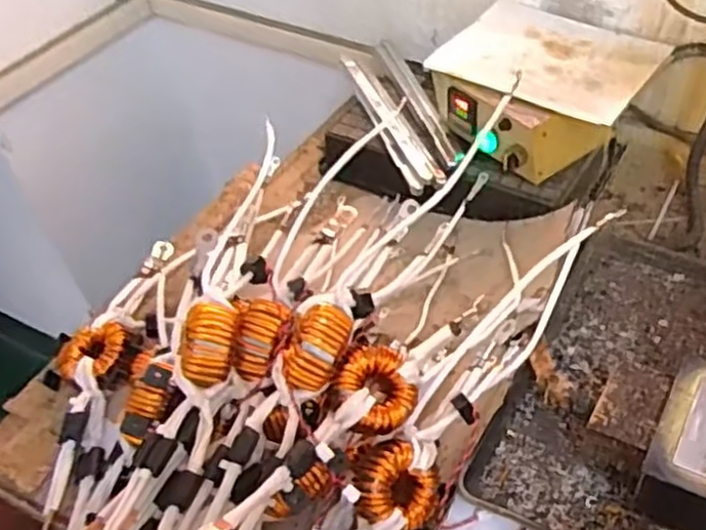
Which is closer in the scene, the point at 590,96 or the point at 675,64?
the point at 590,96

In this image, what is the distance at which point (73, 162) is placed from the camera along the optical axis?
1.434m

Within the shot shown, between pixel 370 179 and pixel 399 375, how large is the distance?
441 millimetres

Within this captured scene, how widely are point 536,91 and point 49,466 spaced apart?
672 millimetres

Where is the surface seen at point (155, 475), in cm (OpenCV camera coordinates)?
(-15.6, 17.1, 59.8)

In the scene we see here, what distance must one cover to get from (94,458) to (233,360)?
20.5 cm

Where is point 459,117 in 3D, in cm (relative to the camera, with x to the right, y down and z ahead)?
(14.2, -18.6, 95.2)

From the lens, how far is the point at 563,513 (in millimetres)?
623

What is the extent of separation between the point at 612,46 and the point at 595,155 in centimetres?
13.6

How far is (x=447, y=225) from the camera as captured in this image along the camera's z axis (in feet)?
2.900

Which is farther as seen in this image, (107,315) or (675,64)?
(675,64)

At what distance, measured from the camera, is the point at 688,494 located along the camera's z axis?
0.537 metres

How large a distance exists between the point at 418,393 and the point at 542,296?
198 millimetres

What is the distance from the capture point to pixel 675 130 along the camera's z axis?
0.991m

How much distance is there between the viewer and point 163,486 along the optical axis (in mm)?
610

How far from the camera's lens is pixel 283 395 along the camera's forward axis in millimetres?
628

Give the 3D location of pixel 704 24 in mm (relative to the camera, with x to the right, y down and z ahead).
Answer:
(440, -298, 893)

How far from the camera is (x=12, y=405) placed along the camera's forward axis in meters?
0.834

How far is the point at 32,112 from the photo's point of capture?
1324 mm

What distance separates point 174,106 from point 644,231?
96.0 cm
